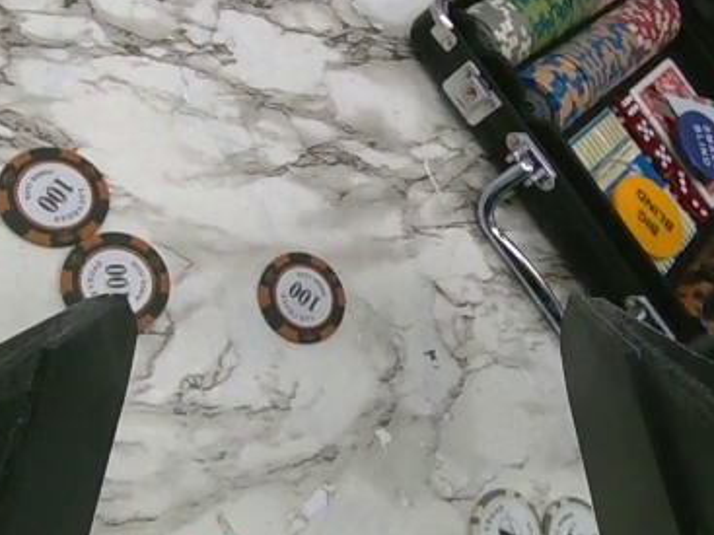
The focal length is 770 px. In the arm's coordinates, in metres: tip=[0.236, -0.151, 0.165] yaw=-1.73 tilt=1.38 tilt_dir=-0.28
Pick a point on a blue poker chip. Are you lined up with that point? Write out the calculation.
Blue poker chip: pixel (705, 142)
Where the gripper would land, going straight down: (130, 446)
Error right in the image ≈ 0.315 m
Error up in the image ≈ 0.207 m
Image right, in the arm's axes = (cos(yaw), sin(yaw)) = (cos(-1.73), sin(-1.73)) = (-0.159, -0.987)
Image up, in the arm's axes = (-sin(yaw), cos(yaw)) = (0.987, -0.159)
Move = error right · image right + error up · image up = 0.315 · (-0.159, -0.987) + 0.207 · (0.987, -0.159) = (0.154, -0.344) m
Goal = tip + move = (0.236, -0.151) + (0.154, -0.344) = (0.390, -0.495) m
Distance to move = √(0.154² + (-0.344)²) = 0.377 m
Lined up (within 0.02 m)? 0.377 ≥ 0.02, so no
